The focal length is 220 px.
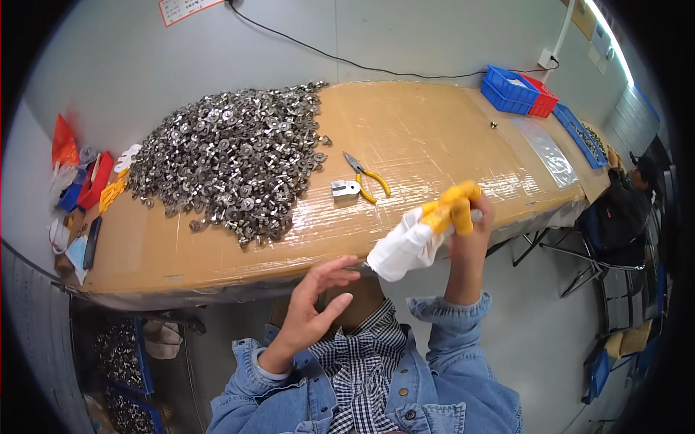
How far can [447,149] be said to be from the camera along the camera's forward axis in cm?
43.5

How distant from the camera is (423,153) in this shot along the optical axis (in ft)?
1.398

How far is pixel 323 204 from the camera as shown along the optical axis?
0.376 metres

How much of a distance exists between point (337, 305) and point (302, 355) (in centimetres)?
21.3

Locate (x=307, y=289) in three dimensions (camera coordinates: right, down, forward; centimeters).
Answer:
(-3.8, 8.3, 26.3)

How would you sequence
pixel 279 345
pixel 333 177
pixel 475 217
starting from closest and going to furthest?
1. pixel 475 217
2. pixel 279 345
3. pixel 333 177

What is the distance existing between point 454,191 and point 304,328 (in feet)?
0.783

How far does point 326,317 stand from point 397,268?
10.9 centimetres

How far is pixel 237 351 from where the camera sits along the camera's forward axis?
1.055 ft

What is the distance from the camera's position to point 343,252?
0.347 metres

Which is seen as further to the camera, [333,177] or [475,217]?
[333,177]

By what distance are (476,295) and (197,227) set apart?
1.575 ft

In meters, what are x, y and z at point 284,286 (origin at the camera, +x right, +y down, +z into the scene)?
(-0.090, 0.106, 0.352)

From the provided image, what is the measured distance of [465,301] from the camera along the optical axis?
0.900 feet

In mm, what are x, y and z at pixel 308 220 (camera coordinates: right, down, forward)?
(-49, -4, 365)

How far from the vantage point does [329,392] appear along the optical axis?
0.823ft

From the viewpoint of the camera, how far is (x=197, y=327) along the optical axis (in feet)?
2.723

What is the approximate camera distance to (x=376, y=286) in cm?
54.3

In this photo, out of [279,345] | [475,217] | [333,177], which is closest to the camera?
[475,217]

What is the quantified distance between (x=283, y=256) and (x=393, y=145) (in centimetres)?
30.8

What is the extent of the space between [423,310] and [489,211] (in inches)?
8.52

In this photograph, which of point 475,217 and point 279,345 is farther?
point 279,345
